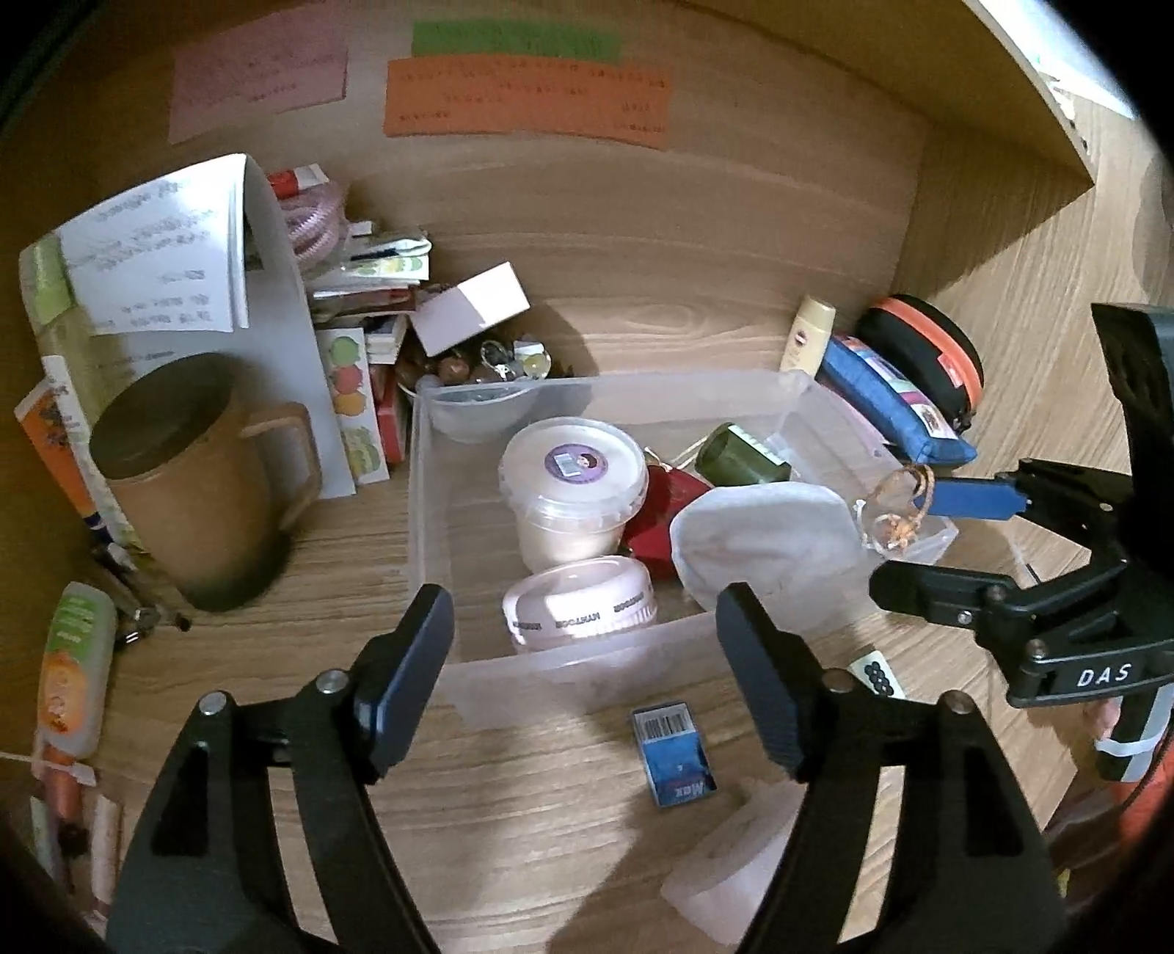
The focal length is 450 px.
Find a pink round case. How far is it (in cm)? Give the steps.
Position in the image: (580, 602)
Opposite edges: (505, 619), (651, 584)
Size in pixels = √((651 − 505)² + (619 − 584)²) = 150 px
Real size ≈ 5.5 cm
Depth = focal length × real size ÷ size in pixels = 450 × 5.5 ÷ 150 = 16.5 cm
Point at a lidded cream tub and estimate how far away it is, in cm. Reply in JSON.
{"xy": [573, 481], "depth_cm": 19.3}
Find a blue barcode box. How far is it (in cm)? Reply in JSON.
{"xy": [672, 753], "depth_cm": 15.7}
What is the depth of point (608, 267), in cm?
32.6
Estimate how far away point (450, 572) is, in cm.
22.1
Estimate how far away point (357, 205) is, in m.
0.238
